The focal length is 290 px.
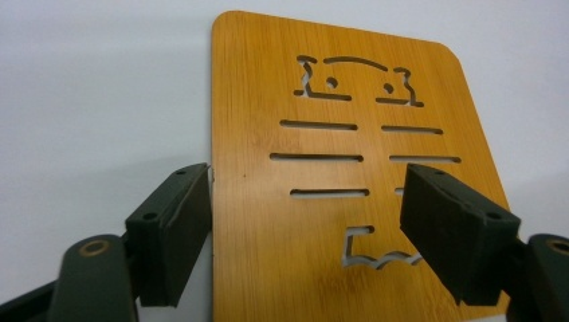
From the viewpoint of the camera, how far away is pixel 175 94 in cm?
11.9

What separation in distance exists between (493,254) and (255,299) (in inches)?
2.47

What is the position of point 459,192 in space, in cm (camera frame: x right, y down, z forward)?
(4.5, 0.8, 7.4)

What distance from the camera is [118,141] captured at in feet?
0.35

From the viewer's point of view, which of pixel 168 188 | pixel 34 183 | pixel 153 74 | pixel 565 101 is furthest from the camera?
pixel 565 101

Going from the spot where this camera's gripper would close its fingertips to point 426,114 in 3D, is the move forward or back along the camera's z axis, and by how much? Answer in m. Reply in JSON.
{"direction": "forward", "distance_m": 0.033}

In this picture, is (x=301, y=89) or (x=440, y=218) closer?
(x=440, y=218)

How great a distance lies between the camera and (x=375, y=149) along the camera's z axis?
4.87 inches

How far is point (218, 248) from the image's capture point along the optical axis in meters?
0.09

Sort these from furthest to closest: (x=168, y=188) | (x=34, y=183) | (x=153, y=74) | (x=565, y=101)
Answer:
(x=565, y=101)
(x=153, y=74)
(x=34, y=183)
(x=168, y=188)

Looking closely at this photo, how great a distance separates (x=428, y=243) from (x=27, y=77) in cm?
14.7

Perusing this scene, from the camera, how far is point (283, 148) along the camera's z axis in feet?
0.35

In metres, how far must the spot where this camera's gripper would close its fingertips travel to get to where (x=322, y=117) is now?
0.03

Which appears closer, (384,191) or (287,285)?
(287,285)

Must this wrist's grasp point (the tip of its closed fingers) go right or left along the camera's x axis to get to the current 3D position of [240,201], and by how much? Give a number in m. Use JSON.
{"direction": "left", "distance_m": 0.024}

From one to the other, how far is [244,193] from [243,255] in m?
0.02

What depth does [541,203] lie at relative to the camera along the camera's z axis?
0.511 feet

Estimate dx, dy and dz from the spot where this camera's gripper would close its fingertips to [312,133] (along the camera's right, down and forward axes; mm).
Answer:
(2, -18, 2)

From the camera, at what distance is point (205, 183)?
3.37 inches

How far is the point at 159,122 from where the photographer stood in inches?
4.45

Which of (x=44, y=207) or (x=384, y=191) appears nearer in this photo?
(x=44, y=207)

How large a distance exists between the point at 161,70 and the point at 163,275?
89 mm

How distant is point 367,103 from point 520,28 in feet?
0.56

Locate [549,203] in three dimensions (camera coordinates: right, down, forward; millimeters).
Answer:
(145, 23, 157)

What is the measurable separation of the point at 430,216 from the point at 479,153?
0.10 m

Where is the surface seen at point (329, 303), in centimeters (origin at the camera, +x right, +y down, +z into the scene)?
(1.5, 4.5, 9.2)

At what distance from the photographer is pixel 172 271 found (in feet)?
0.21
